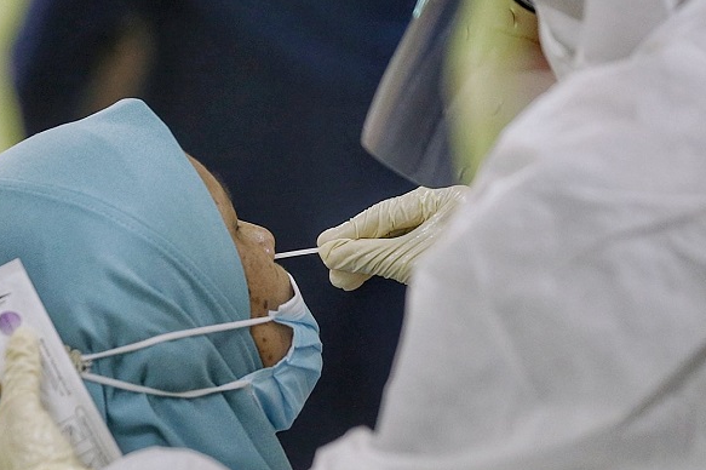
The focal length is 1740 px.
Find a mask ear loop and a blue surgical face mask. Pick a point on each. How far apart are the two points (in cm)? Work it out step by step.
Mask ear loop: at (173, 337), depth ≈ 106.9 cm
Blue surgical face mask: at (264, 382), depth ≈ 113.9 cm
Difference across the image ≈ 6.0 cm
Depth difference = 113.9 - 106.9 = 7.0 cm
Straight-line distance = √(difference across the image² + depth difference²) = √(6.0² + 7.0²) = 9.2 cm
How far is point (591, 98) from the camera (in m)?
0.855
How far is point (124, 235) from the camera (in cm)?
106.3
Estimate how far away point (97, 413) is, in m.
1.041
